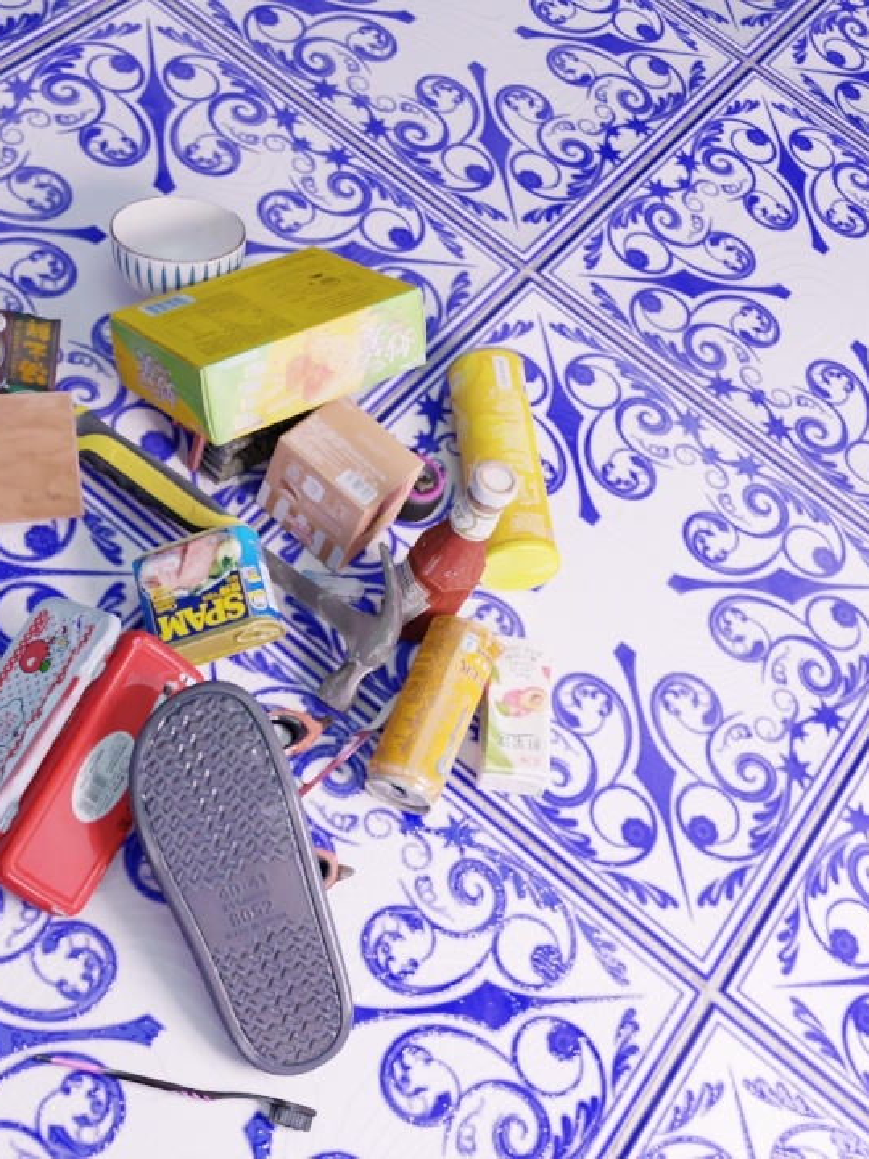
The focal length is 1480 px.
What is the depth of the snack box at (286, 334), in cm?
119.9
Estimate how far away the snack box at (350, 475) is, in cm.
119.4
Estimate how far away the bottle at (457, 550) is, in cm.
111.8
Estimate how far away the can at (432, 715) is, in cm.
111.7
